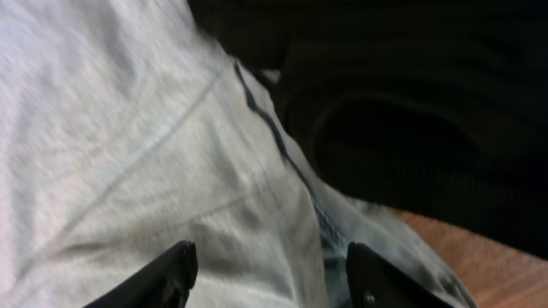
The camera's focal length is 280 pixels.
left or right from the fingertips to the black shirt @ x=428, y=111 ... right
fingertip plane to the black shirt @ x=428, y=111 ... 2.4 centimeters
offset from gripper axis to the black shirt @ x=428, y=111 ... 5.6 centimeters to the right; 4.4 centimeters up
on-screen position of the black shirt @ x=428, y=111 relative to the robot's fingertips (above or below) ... above
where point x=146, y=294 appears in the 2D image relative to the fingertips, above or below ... below
